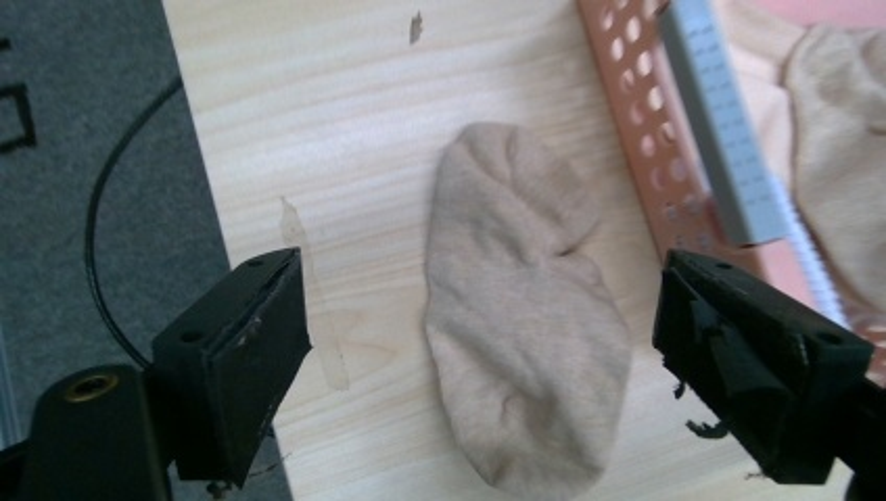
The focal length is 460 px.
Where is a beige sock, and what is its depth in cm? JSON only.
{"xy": [525, 326], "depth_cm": 18.9}
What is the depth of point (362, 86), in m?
0.214
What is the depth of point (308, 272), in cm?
20.5
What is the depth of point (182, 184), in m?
0.826
